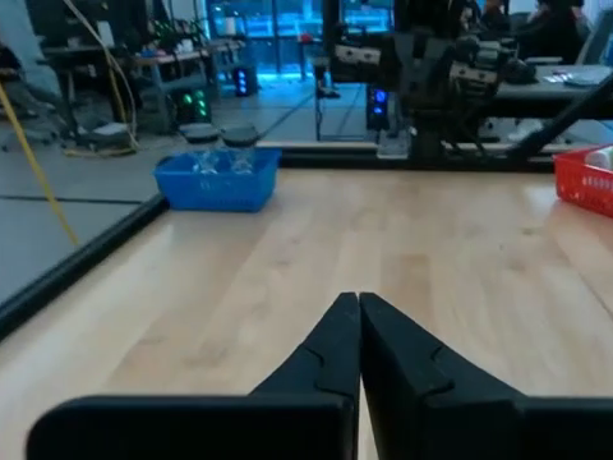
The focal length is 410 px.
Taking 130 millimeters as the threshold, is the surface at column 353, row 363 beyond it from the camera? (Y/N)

N

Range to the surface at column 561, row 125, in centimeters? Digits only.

60.9

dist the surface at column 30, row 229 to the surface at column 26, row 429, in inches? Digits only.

106.3

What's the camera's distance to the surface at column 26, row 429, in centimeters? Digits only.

26.0

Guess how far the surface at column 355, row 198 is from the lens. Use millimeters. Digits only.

584

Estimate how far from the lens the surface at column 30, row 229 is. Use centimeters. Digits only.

251.0

